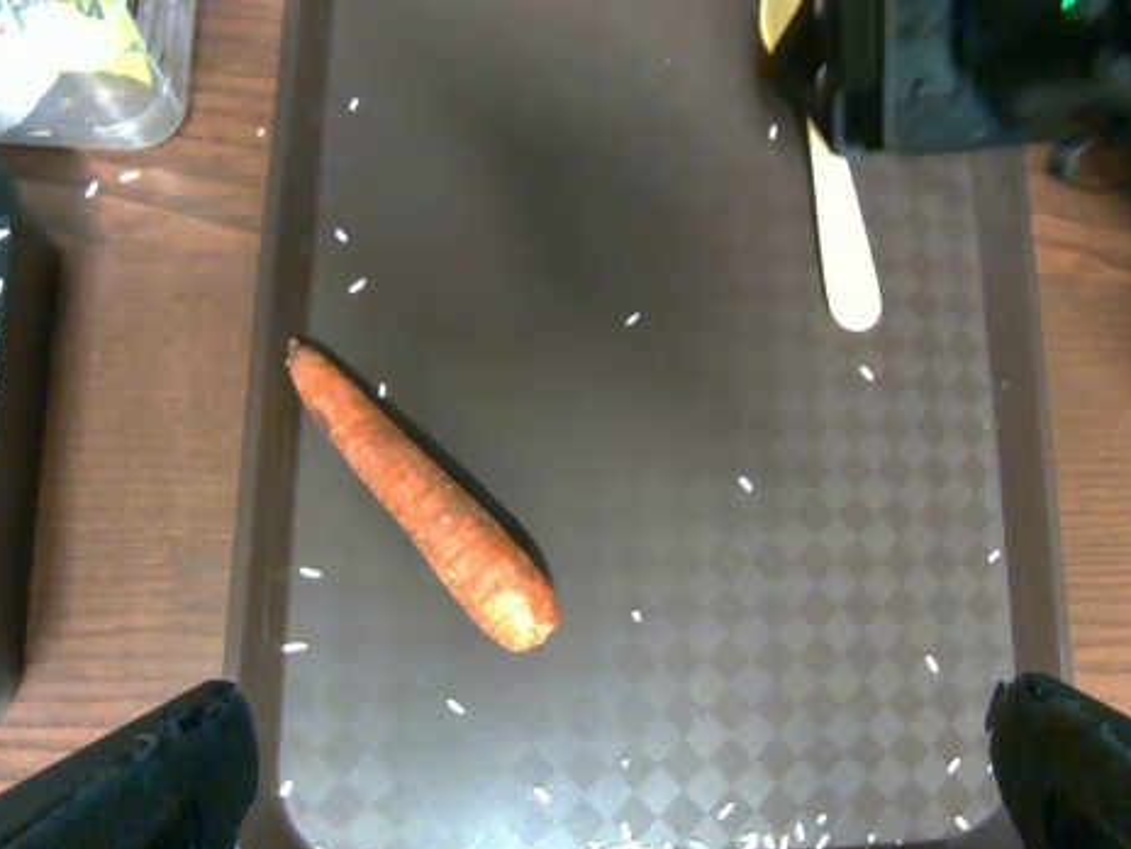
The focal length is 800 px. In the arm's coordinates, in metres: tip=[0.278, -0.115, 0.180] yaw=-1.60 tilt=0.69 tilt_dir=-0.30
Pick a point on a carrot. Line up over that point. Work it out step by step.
Carrot: at (491, 574)
Going straight down, the gripper lands at: (503, 645)
Offset right in the image ≈ -0.005 m
Offset up in the image ≈ 0.022 m
Image right, in the arm's axes = (cos(yaw), sin(yaw)) = (cos(-1.60), sin(-1.60)) = (-0.029, -1.000)
Image up, in the arm's axes = (-sin(yaw), cos(yaw)) = (1.000, -0.029)
Move = offset right * image right + offset up * image up = -0.005 * (-0.029, -1.000) + 0.022 * (1.000, -0.029) = (0.022, 0.004) m
Target = tip + move = (0.278, -0.115) + (0.022, 0.004) = (0.300, -0.111) m
Length of the move = sqrt(0.022^2 + 0.004^2) = 0.022 m
Lined up already (within 0.02 m)? 0.022 >= 0.02, so no
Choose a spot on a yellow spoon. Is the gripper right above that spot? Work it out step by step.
Yellow spoon: at (851, 291)
Going straight down, the gripper lands at: (503, 645)
Offset right in the image ≈ 0.136 m
Offset up in the image ≈ 0.137 m
Image right, in the arm's axes = (cos(yaw), sin(yaw)) = (cos(-1.60), sin(-1.60)) = (-0.029, -1.000)
Image up, in the arm's axes = (-sin(yaw), cos(yaw)) = (1.000, -0.029)
Move = offset right * image right + offset up * image up = 0.136 * (-0.029, -1.000) + 0.137 * (1.000, -0.029) = (0.133, -0.140) m
Target = tip + move = (0.278, -0.115) + (0.133, -0.140) = (0.411, -0.255) m
Length of the move = sqrt(0.133^2 + (-0.140)^2) = 0.193 m
Lined up (within 0.02 m)? 0.193 >= 0.02, so no
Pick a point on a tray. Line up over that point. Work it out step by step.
Tray: at (544, 150)
Going straight down, the gripper lands at: (503, 645)
Offset right in the image ≈ 0.012 m
Offset up in the image ≈ 0.186 m
Image right, in the arm's axes = (cos(yaw), sin(yaw)) = (cos(-1.60), sin(-1.60)) = (-0.029, -1.000)
Image up, in the arm's axes = (-sin(yaw), cos(yaw)) = (1.000, -0.029)
Move = offset right * image right + offset up * image up = 0.012 * (-0.029, -1.000) + 0.186 * (1.000, -0.029) = (0.186, -0.017) m
Target = tip + move = (0.278, -0.115) + (0.186, -0.017) = (0.464, -0.132) m
Length of the move = sqrt(0.186^2 + (-0.017)^2) = 0.187 m
Lined up already (within 0.02 m)? 0.187 >= 0.02, so no
